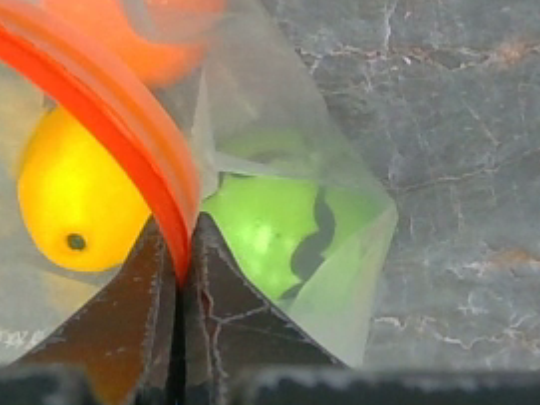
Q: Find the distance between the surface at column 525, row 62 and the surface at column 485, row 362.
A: I get 146 millimetres.
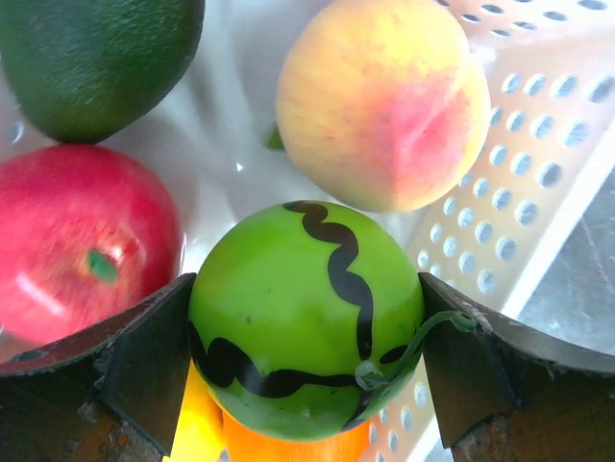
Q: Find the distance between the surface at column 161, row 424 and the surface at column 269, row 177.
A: I get 118 millimetres.
